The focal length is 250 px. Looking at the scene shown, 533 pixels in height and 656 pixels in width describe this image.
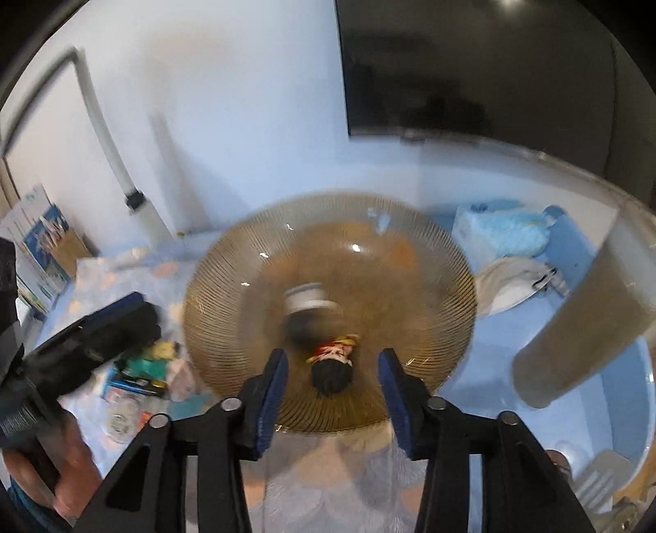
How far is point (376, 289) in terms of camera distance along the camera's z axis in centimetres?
28.6

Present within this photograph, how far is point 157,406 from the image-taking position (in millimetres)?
217

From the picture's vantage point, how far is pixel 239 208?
0.396 metres

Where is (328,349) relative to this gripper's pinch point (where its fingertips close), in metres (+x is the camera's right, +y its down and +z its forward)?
(-0.003, 0.017, 0.092)

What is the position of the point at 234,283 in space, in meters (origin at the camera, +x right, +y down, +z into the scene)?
(-0.110, -0.007, 0.277)

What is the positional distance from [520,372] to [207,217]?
0.511m

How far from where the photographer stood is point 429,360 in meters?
0.202

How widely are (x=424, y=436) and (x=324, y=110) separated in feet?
1.144

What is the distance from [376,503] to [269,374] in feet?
0.534

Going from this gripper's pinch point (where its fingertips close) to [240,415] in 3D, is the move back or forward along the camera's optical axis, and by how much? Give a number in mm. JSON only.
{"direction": "back", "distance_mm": 58}

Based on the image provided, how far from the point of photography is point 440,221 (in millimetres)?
368

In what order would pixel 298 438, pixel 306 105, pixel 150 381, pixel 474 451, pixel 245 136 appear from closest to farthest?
1. pixel 474 451
2. pixel 298 438
3. pixel 150 381
4. pixel 306 105
5. pixel 245 136

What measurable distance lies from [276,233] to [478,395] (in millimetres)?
291

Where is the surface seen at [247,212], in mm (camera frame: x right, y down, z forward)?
(-142, -132, 400)

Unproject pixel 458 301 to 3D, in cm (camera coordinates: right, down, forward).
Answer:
(11.8, 1.1, 21.2)

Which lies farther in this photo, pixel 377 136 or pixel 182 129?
pixel 182 129

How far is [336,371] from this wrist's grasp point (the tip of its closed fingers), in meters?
0.081

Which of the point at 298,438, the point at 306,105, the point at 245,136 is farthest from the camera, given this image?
the point at 245,136

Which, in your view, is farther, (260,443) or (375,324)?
(375,324)

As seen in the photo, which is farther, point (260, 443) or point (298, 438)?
point (298, 438)

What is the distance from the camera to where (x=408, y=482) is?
157 mm

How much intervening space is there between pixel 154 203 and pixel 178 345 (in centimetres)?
30.0

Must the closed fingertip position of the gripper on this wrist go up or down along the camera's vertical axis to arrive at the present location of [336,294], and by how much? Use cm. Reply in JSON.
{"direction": "up", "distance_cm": 3.0}

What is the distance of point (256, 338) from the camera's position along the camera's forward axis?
0.262 m

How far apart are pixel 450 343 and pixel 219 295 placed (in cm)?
23.2

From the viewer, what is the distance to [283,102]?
261 mm

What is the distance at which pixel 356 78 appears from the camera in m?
0.164
